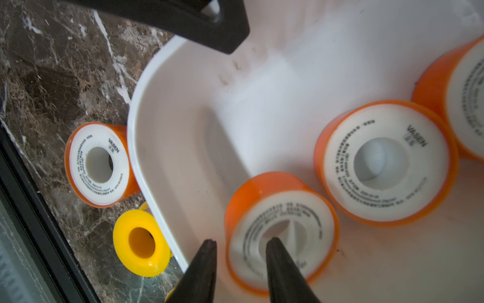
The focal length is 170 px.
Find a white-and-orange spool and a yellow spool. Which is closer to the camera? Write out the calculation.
White-and-orange spool: at (387, 160), depth ~ 12.0 cm
Yellow spool: at (142, 247), depth ~ 15.5 cm
Comparison: 12.0 < 15.5
Closer: white-and-orange spool
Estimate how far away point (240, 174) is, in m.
0.146
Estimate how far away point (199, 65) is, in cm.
9.9
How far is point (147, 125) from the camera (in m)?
0.097
